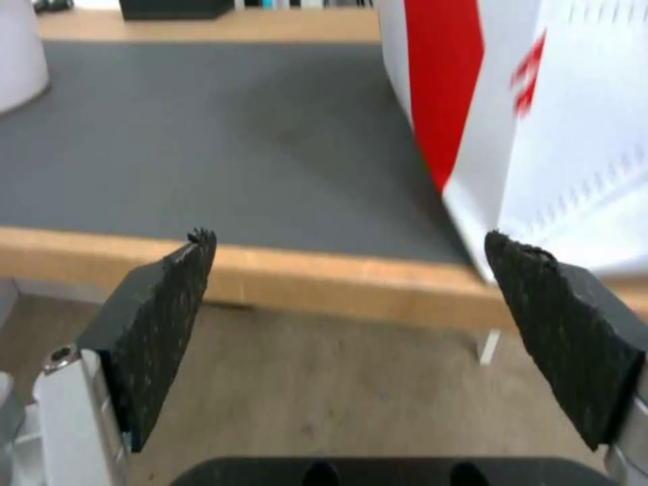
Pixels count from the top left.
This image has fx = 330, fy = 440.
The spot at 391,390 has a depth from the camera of 1.01m.
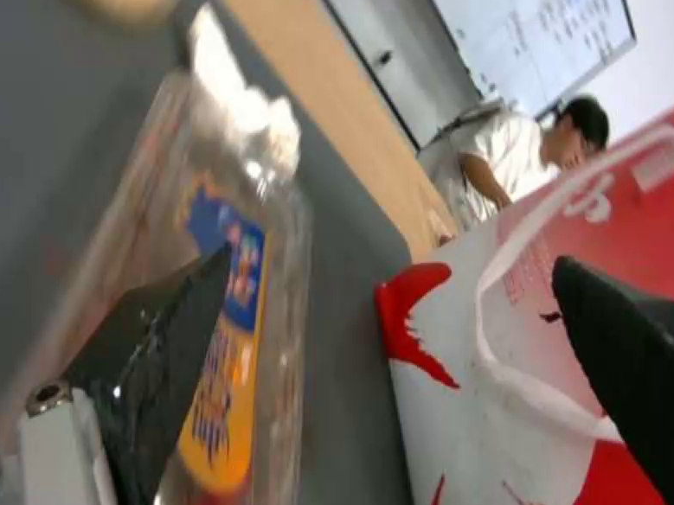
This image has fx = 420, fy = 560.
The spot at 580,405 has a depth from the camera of 0.21m.
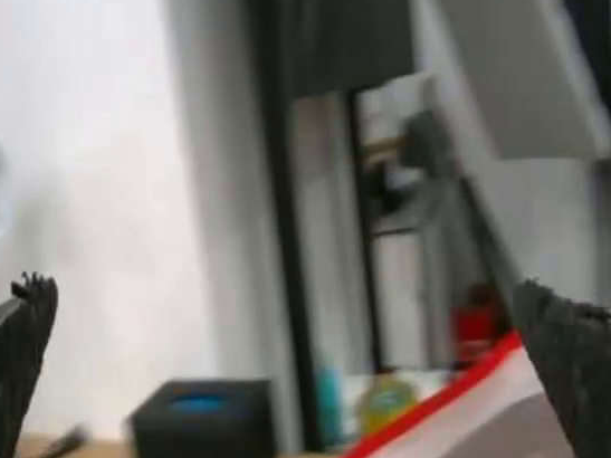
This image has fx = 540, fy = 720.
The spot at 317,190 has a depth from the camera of 1.23m.
